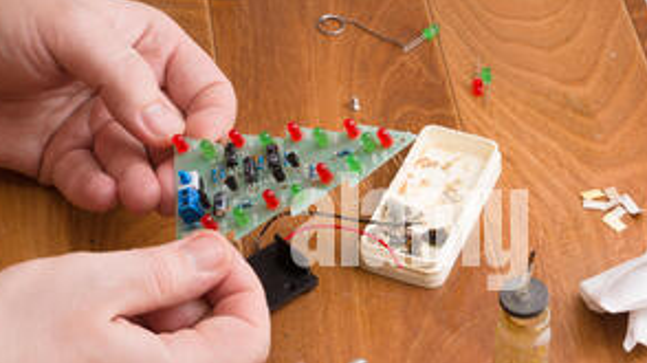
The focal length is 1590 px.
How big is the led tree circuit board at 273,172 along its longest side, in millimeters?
Around 96 mm, longest side.
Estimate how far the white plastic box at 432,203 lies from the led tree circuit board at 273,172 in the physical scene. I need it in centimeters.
Estimated: 6.3 cm.
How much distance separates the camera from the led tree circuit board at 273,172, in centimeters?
62.1 cm, roughly.
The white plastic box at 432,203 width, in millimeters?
I'd say 36 mm.
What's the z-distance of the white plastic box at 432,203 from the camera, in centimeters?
61.8 cm or so.
